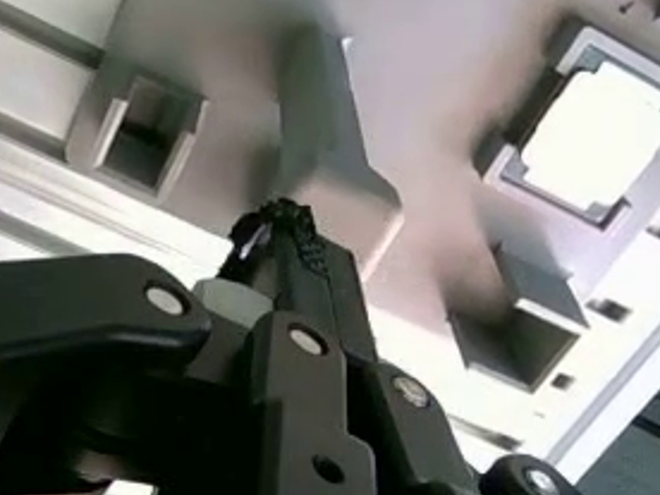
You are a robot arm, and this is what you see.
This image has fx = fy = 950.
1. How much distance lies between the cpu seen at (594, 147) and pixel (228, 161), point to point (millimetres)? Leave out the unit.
134
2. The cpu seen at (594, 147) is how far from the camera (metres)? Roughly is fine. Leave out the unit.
0.36
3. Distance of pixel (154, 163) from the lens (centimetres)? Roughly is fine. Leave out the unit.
34
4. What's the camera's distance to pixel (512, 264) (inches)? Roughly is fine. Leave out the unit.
15
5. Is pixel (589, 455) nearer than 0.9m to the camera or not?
yep
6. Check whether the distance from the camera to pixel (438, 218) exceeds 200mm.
yep
